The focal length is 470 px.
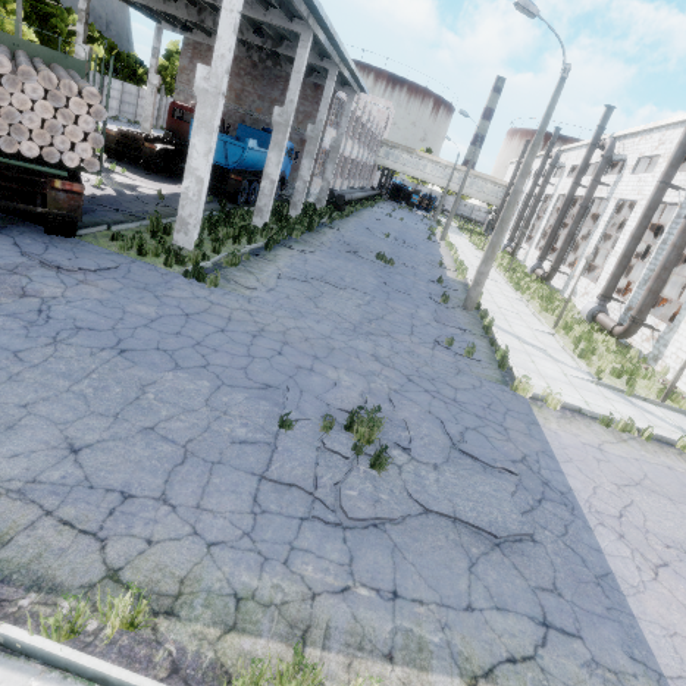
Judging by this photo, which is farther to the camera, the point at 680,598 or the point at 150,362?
the point at 150,362

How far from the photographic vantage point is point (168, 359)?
26.1 feet

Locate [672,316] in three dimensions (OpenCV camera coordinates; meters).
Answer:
(18.28, -1.46, 24.98)

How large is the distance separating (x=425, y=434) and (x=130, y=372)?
480 cm

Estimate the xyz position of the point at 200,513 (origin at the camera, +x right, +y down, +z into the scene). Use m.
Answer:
(-1.51, 1.83, 5.13)

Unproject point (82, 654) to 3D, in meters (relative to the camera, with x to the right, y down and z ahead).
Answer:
(-1.84, 2.22, 3.45)

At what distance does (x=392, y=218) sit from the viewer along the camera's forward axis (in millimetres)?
46935

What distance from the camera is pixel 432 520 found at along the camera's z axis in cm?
608

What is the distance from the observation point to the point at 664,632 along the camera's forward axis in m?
5.38

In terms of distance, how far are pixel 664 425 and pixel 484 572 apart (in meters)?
10.2

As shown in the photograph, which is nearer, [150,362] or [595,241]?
[150,362]

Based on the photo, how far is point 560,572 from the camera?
5850mm

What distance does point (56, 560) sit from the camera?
4.21 m

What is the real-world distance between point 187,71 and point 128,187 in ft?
55.8

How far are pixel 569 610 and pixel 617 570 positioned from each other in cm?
145

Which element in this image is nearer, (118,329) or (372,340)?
(118,329)

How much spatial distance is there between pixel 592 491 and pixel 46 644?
313 inches

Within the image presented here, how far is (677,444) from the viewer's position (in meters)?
11.2

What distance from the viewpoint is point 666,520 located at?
781cm

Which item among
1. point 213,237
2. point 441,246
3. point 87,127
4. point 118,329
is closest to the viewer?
point 118,329

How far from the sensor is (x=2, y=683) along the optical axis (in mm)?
3301

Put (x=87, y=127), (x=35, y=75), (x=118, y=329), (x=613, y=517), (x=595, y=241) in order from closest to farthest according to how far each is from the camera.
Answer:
(x=613, y=517)
(x=118, y=329)
(x=35, y=75)
(x=87, y=127)
(x=595, y=241)

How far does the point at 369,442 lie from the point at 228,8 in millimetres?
11635
